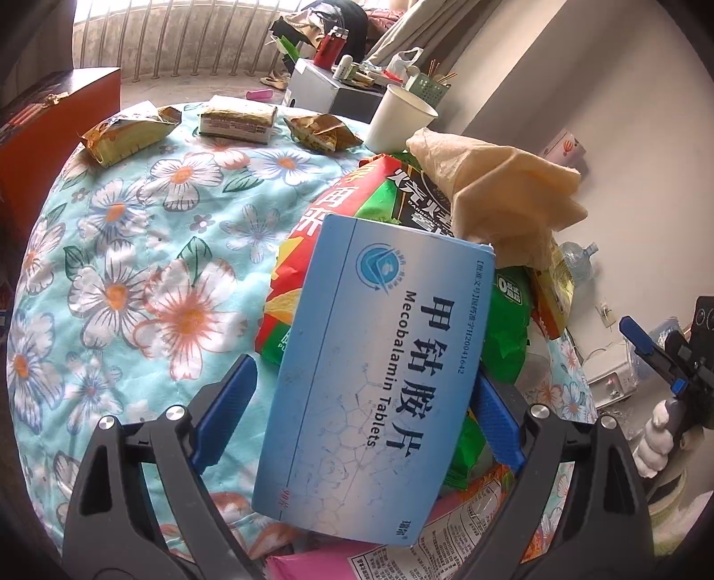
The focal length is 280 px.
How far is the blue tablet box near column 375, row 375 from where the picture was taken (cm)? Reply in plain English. Looks like 9.0 cm.
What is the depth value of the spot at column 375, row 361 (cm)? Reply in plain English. Close to 9.1 cm.
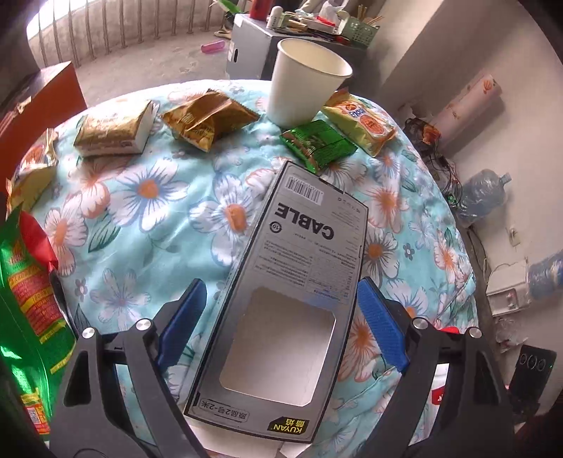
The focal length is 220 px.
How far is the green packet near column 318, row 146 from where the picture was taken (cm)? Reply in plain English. Looks like 19.6 cm.
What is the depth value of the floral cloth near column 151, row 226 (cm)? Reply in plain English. Close to 13.1 cm.
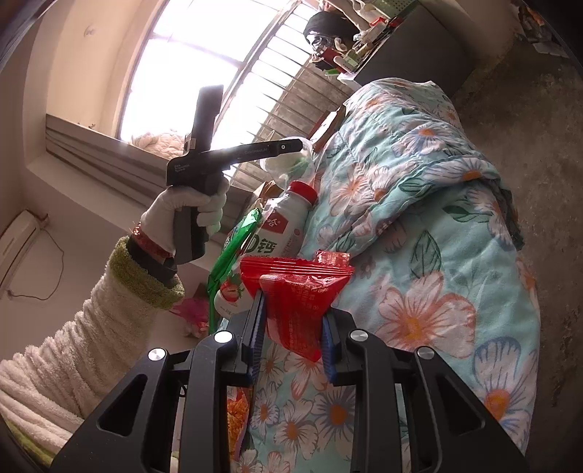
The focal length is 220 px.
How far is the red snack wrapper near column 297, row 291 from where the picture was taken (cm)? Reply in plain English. Looks like 9.9 cm.
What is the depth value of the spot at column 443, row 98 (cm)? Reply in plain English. Close to 32.5 cm.
